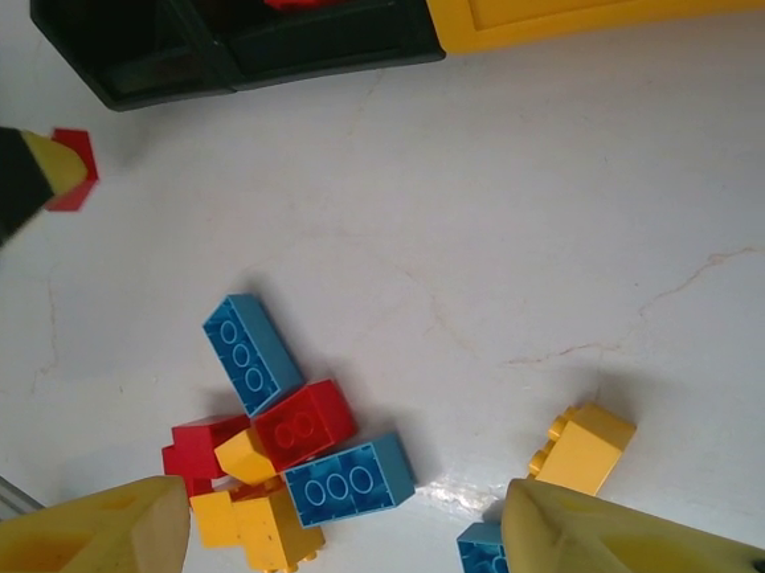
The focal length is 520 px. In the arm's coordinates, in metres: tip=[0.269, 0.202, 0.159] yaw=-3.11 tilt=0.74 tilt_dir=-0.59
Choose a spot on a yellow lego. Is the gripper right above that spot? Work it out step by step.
Yellow lego: at (589, 437)
Where the gripper would land: (558, 382)
Error right in the image ≈ 0.019 m
Error up in the image ≈ -0.012 m
Image right, in the arm's axes = (cos(yaw), sin(yaw)) = (cos(-3.11), sin(-3.11)) = (-1.000, -0.032)
Image up, in the arm's axes = (-sin(yaw), cos(yaw)) = (0.032, -1.000)
Move = error right × image right + error up × image up = 0.019 × (-1.000, -0.032) + (-0.012) × (0.032, -1.000) = (-0.019, 0.011) m
New position = tip + move = (0.269, 0.202) + (-0.019, 0.011) = (0.250, 0.213) m
Length of the move = √((-0.019)² + 0.011²) = 0.022 m
Lined up (within 0.02 m)? 0.022 ≥ 0.02, so no
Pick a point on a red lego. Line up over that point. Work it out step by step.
Red lego: at (313, 420)
Where the gripper would land: (558, 382)
Error right in the image ≈ -0.113 m
Error up in the image ≈ -0.029 m
Image right, in the arm's axes = (cos(yaw), sin(yaw)) = (cos(-3.11), sin(-3.11)) = (-1.000, -0.032)
Image up, in the arm's axes = (-sin(yaw), cos(yaw)) = (0.032, -1.000)
Move = error right × image right + error up × image up = -0.113 × (-1.000, -0.032) + (-0.029) × (0.032, -1.000) = (0.112, 0.033) m
New position = tip + move = (0.269, 0.202) + (0.112, 0.033) = (0.381, 0.235) m
Length of the move = √(0.112² + 0.033²) = 0.117 m
Lined up to begin with (within 0.02 m)? 0.117 ≥ 0.02, so no
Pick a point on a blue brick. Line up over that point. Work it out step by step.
Blue brick: at (264, 373)
Where the gripper would land: (558, 382)
Error right in the image ≈ -0.148 m
Error up in the image ≈ -0.010 m
Image right, in the arm's axes = (cos(yaw), sin(yaw)) = (cos(-3.11), sin(-3.11)) = (-1.000, -0.032)
Image up, in the arm's axes = (-sin(yaw), cos(yaw)) = (0.032, -1.000)
Move = error right × image right + error up × image up = -0.148 × (-1.000, -0.032) + (-0.010) × (0.032, -1.000) = (0.148, 0.015) m
New position = tip + move = (0.269, 0.202) + (0.148, 0.015) = (0.417, 0.217) m
Length of the move = √(0.148² + 0.015²) = 0.149 m
Lined up to begin with (within 0.02 m)? 0.149 ≥ 0.02, so no
